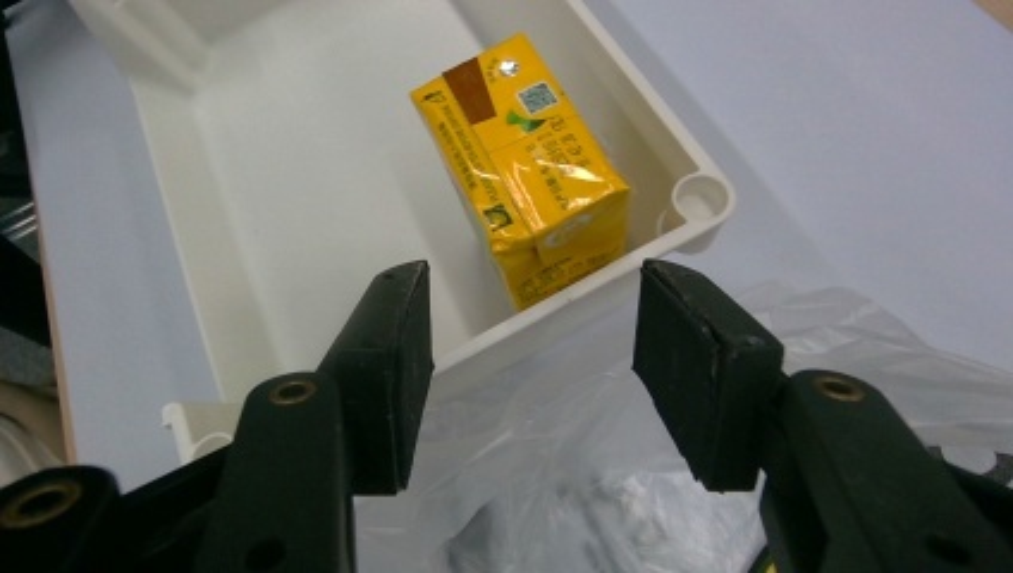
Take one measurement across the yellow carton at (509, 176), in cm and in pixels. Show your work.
Actual span ≈ 3.9 cm
Endpoints: (463, 200), (592, 136)
Span in the image = √((592 − 463)² + (200 − 136)²) = 144 px
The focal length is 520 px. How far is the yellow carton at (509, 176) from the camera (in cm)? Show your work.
Distance = focal length × actual span / span in the image = 520 × 3.9 / 144 = 14.1 cm
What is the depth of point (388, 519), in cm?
18.2
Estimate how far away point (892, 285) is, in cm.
21.9
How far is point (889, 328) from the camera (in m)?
0.212
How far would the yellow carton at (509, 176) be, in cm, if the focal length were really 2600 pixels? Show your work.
Distance = focal length × actual span / span in the image = 2600 × 3.9 / 144 = 70.4 cm
